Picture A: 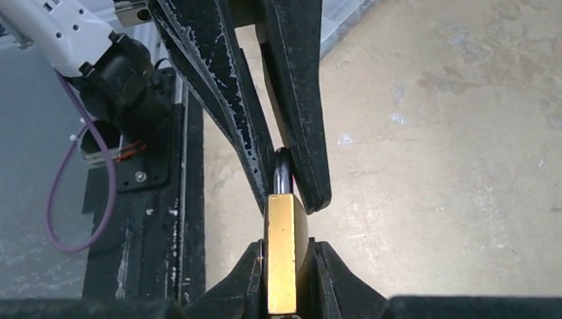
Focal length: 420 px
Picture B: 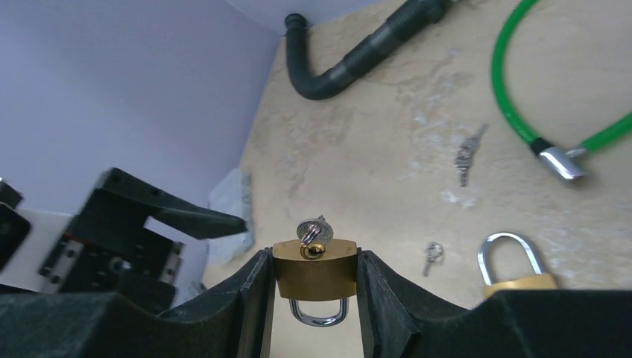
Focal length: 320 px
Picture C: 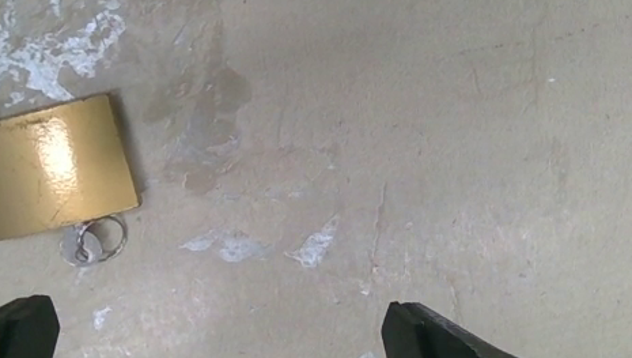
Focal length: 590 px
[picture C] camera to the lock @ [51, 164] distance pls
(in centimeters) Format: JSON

{"answer_cm": 23.7}

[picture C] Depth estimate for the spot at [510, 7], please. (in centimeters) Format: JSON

{"answer_cm": 27.5}

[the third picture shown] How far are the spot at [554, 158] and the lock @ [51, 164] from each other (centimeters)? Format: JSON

{"answer_cm": 23.0}

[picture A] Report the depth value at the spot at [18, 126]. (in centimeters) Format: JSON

{"answer_cm": 65.8}

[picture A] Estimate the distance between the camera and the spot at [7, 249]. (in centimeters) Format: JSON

{"answer_cm": 54.4}

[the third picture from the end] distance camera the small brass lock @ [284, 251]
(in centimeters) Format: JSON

{"answer_cm": 10.6}

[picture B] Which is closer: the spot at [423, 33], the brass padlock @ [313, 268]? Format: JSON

{"answer": "brass padlock @ [313, 268]"}

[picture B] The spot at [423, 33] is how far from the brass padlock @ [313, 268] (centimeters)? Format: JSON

{"answer_cm": 50.4}

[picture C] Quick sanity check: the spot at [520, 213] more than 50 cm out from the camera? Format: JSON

{"answer": false}

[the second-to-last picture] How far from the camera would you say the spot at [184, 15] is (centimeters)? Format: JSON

{"answer_cm": 77.6}

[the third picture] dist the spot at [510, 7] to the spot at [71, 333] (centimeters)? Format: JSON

{"answer_cm": 25.3}

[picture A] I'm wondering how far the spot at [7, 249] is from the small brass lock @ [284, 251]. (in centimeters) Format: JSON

{"answer_cm": 56.5}

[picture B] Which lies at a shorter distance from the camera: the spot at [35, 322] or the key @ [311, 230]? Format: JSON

{"answer": "spot at [35, 322]"}

